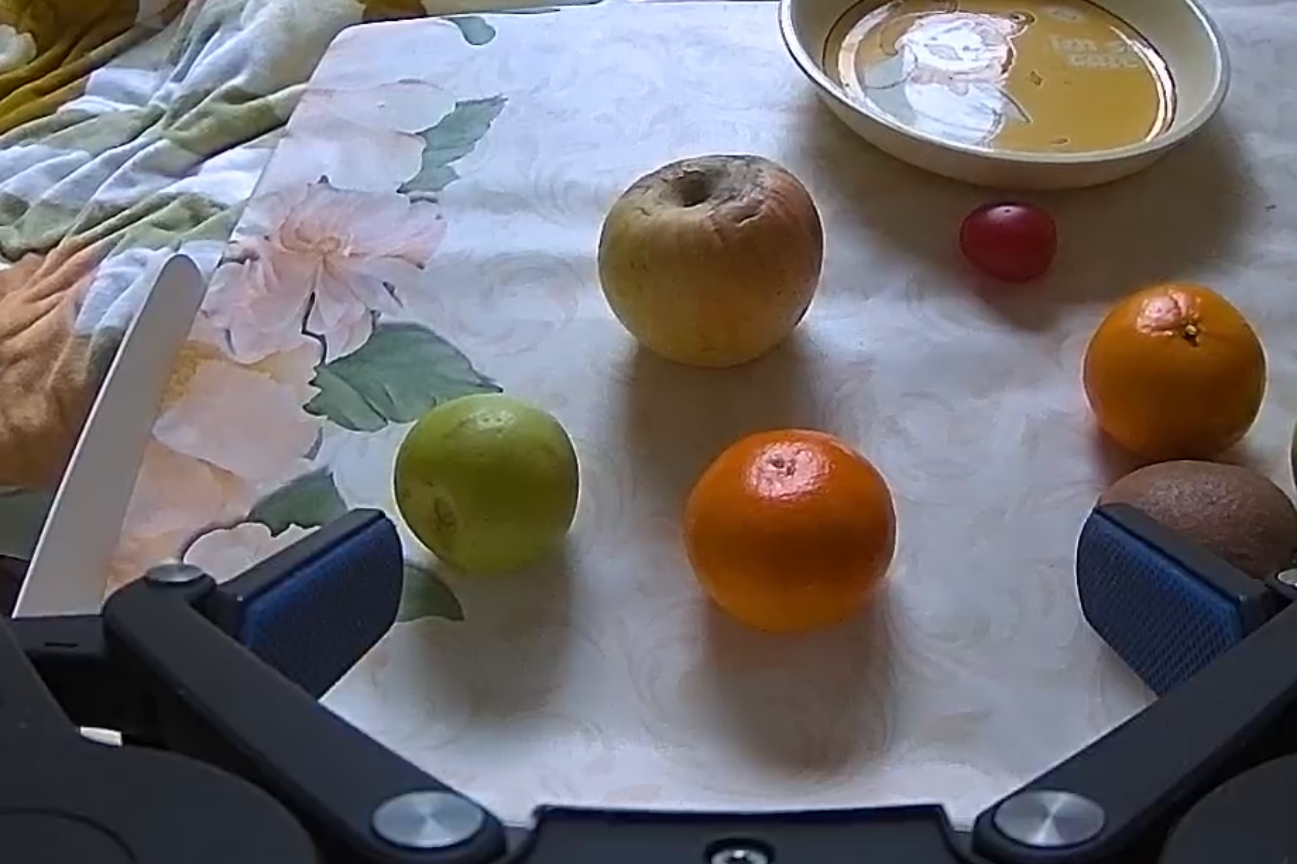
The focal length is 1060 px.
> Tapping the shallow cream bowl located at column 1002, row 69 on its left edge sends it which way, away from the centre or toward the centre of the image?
away from the centre
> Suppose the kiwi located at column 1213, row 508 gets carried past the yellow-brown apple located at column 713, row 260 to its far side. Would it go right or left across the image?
left
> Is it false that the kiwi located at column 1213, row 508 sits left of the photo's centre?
yes
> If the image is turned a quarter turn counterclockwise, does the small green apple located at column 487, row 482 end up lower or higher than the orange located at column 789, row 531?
lower
